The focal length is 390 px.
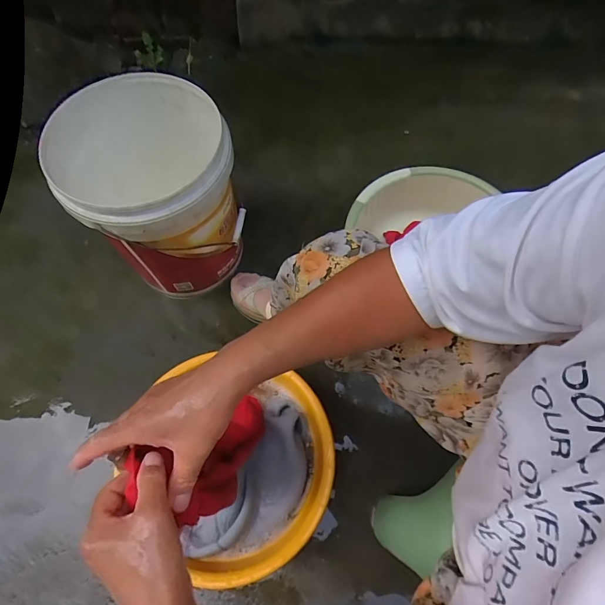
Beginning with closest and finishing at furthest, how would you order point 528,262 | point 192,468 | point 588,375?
point 588,375, point 528,262, point 192,468

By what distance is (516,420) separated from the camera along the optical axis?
276 mm

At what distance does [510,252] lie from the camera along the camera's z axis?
9.88 inches

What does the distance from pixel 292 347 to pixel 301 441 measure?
0.434m

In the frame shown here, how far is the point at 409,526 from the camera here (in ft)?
2.018

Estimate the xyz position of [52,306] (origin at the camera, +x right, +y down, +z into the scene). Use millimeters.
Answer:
(-578, 9, 903)

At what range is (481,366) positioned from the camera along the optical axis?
397 mm

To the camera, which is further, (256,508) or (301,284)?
(256,508)

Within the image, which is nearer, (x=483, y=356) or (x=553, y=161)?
(x=483, y=356)

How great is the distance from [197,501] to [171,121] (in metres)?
0.667

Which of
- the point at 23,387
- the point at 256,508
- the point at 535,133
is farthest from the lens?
the point at 535,133

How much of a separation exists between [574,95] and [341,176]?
0.823 m

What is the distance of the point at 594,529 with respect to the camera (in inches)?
7.75

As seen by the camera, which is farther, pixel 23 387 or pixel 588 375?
pixel 23 387

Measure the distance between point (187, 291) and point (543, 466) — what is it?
757 millimetres

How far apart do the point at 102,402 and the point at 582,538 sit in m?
0.856

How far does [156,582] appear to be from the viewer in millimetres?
265

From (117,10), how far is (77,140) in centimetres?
77.0

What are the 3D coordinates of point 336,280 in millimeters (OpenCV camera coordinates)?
(31, -20, 357)

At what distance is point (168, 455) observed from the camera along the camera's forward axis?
1.082ft

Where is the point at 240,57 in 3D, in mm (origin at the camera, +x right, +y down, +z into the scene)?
(-212, -837, 1337)

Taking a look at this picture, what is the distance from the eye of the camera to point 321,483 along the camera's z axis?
2.104 feet

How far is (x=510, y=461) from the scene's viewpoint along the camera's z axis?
0.277 metres
